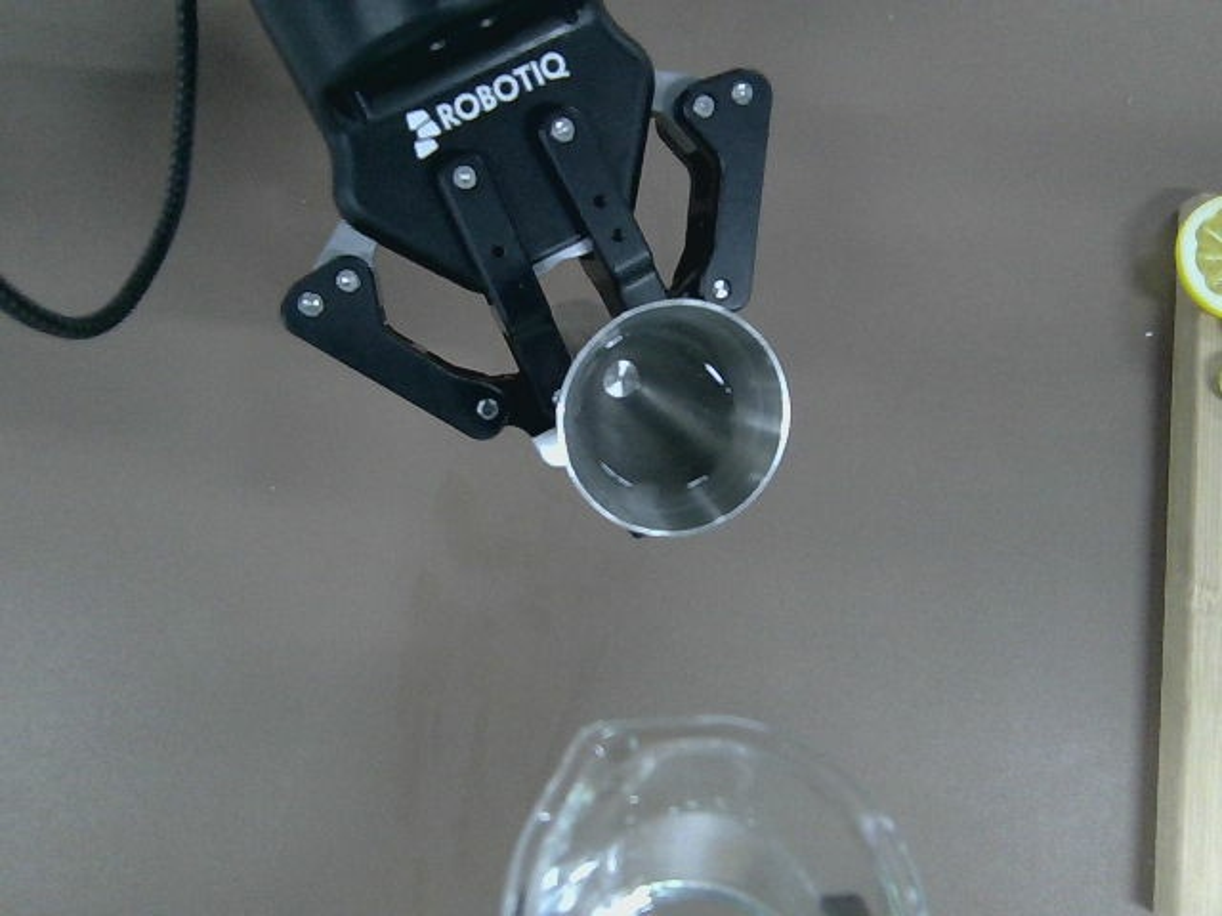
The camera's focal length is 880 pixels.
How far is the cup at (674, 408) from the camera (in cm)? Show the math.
True size ≈ 4.9 cm
Edges: (674, 300), (674, 537)
Size in pixels = 537 − 300 = 237 px
Distance from the camera = focal length × true size / size in pixels = 880 × 4.9 / 237 = 18.2 cm
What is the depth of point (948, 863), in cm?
39.1
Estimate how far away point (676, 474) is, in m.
0.200
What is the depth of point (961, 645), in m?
0.399
